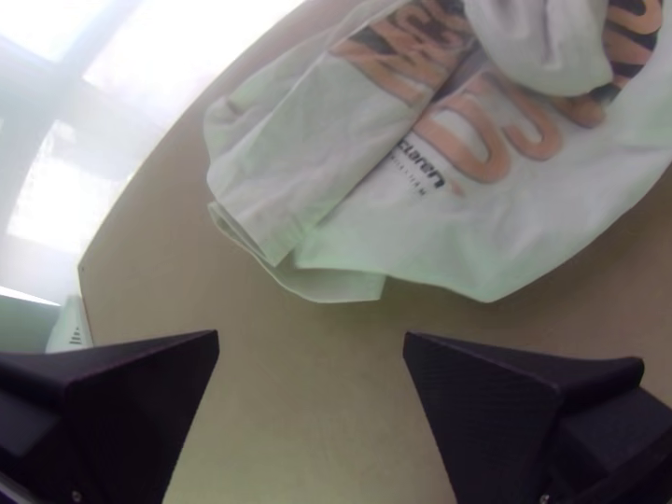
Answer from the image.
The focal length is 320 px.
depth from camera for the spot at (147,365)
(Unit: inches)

2.4 inches.

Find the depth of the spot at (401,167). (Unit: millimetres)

211 millimetres.

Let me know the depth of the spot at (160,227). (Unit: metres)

0.358 metres.

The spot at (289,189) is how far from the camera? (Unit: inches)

8.8 inches.

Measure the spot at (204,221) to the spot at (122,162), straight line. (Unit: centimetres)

48.5 centimetres.

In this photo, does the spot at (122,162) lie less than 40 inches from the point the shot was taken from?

Yes.

